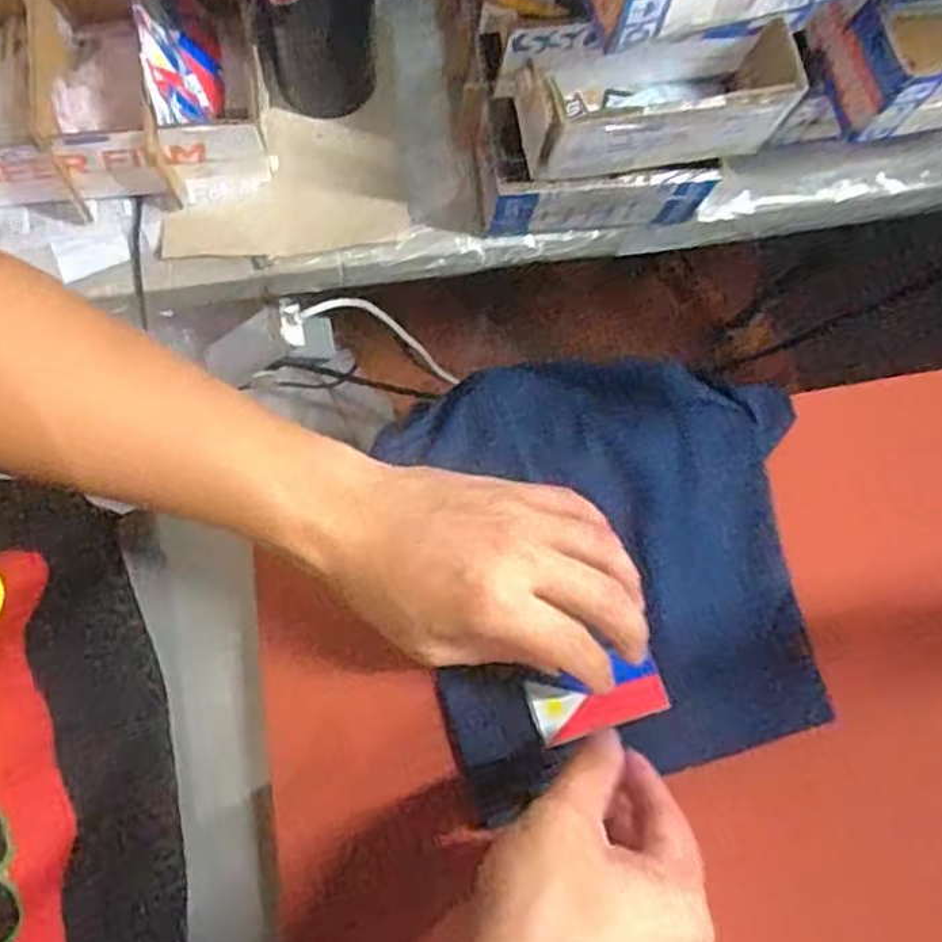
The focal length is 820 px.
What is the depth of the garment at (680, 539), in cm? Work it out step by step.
Opposite edges: (565, 363), (671, 773)
Real span ≈ 22.1 cm
Apparent span = √((671 − 565)² + (773 − 363)²) = 423 px
Distance = focal length × real span ÷ apparent span = 820 × 22.1 ÷ 423 = 42.8 cm
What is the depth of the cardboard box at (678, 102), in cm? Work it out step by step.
Opposite edges: (518, 128), (807, 83)
Real span ≈ 18.1 cm
Apparent span = √((807 − 518)² + (128 − 83)²) = 292 px
Distance = focal length × real span ÷ apparent span = 820 × 18.1 ÷ 292 = 50.8 cm
